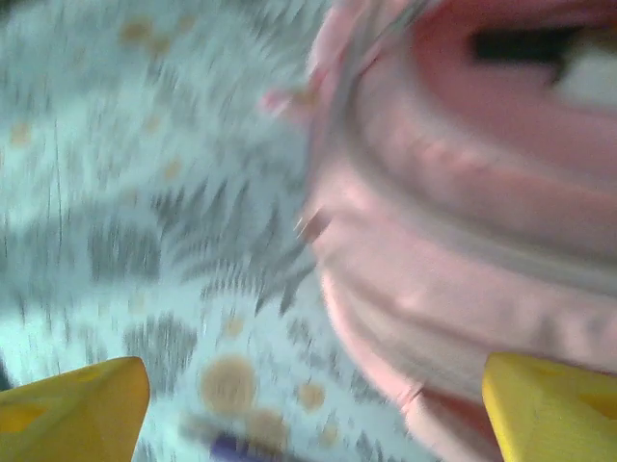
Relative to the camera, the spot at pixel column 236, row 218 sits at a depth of 31 centimetres.
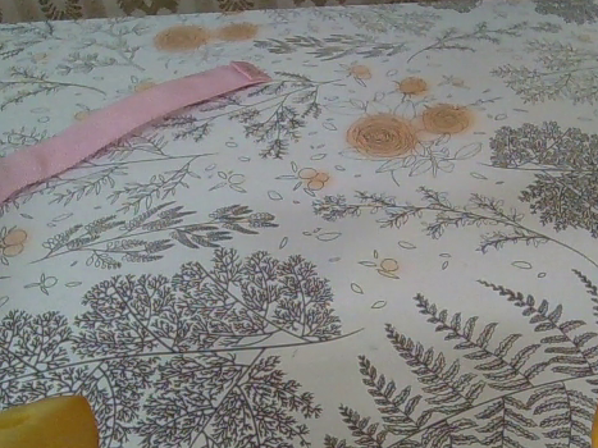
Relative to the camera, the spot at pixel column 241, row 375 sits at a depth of 19 centimetres.
